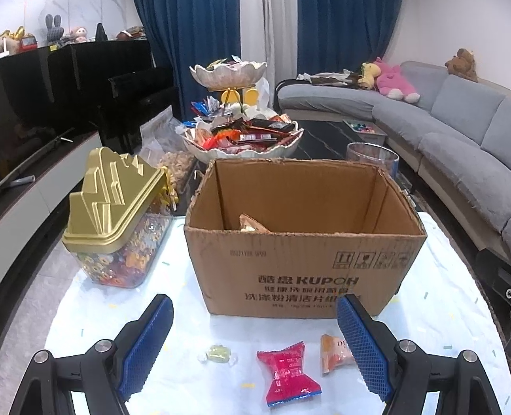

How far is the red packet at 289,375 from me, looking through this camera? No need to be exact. 0.20 m
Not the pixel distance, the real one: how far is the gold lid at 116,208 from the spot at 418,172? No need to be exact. 1.45 m
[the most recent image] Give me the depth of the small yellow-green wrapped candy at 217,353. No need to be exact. 0.24 m
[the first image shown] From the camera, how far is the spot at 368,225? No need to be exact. 0.34 m
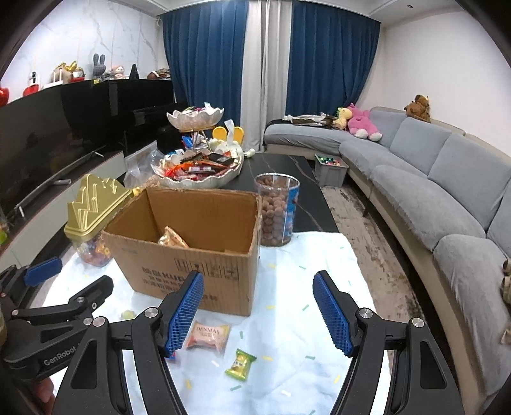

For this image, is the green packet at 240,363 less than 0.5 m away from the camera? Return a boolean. true
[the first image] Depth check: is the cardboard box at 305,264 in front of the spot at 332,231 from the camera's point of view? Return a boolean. true
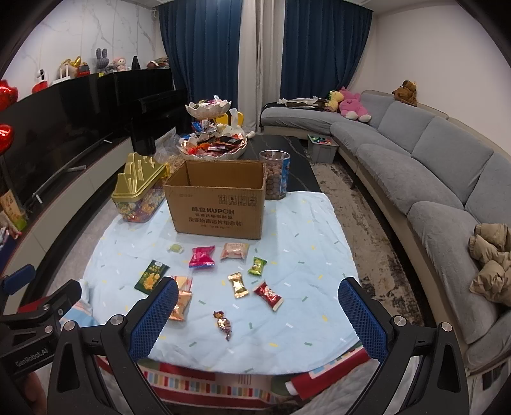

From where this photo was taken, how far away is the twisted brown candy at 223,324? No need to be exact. 0.32 m
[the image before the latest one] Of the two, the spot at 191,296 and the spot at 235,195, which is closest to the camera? the spot at 191,296
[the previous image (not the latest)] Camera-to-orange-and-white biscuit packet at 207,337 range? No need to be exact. 0.24 m
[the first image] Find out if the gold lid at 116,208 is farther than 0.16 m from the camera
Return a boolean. true
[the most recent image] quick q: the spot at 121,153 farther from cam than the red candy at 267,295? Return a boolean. true
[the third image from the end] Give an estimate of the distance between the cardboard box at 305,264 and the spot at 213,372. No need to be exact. 0.17 m
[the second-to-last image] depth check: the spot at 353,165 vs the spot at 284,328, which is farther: the spot at 353,165
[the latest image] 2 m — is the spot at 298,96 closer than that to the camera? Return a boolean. false
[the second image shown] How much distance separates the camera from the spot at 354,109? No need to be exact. 2.05 m
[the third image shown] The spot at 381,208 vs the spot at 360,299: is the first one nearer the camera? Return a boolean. false
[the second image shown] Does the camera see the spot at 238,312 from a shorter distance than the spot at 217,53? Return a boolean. true
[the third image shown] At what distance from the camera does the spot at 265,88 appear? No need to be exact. 2.32 m
